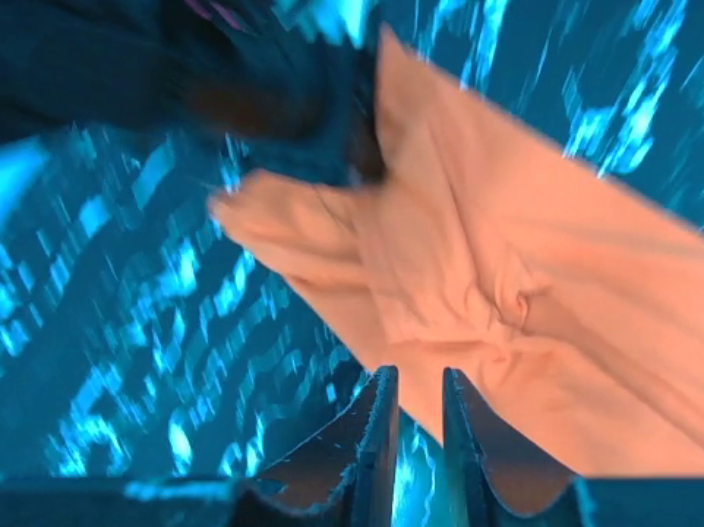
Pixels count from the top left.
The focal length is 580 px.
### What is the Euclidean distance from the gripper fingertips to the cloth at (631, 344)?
25.1 cm

